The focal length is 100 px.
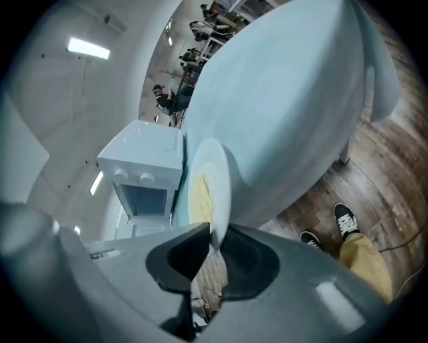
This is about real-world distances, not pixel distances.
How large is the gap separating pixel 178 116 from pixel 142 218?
9.207 ft

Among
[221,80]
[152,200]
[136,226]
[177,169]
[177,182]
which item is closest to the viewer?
[221,80]

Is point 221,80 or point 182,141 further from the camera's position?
point 182,141

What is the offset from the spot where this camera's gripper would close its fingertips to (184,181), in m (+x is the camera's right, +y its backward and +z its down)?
(-0.096, -0.217, -0.026)

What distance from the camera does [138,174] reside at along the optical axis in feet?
0.773

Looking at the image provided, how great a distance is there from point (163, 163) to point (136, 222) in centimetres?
43.9

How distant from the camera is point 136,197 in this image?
47.7cm

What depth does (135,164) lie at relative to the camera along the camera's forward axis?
213 millimetres

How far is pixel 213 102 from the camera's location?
6.74 inches

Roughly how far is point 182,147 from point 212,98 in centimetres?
21.1

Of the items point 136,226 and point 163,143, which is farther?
point 136,226

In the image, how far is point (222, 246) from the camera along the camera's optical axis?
9.0 cm

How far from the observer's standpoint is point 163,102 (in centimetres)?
201.0

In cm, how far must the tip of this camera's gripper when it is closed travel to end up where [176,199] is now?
39.2

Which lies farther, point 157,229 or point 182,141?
point 157,229

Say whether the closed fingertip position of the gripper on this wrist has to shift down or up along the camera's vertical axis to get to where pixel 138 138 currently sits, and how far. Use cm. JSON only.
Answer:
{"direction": "up", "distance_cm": 16.5}

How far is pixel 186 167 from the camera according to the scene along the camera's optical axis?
317 mm

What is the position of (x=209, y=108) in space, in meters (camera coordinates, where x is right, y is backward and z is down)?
(-0.012, -0.188, -0.132)

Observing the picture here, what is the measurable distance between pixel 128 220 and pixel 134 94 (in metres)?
4.090

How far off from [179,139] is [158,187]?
20.3 centimetres

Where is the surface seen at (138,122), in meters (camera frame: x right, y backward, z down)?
(-0.330, -0.347, -0.218)

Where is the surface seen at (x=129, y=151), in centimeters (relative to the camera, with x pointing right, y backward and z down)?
(-23.1, -22.0, -5.7)

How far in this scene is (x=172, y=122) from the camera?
2.604m

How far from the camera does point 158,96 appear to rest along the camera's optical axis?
1.950m

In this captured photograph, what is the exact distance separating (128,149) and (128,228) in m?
0.431

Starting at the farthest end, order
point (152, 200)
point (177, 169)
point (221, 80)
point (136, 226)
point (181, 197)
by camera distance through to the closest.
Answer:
point (152, 200), point (136, 226), point (181, 197), point (177, 169), point (221, 80)
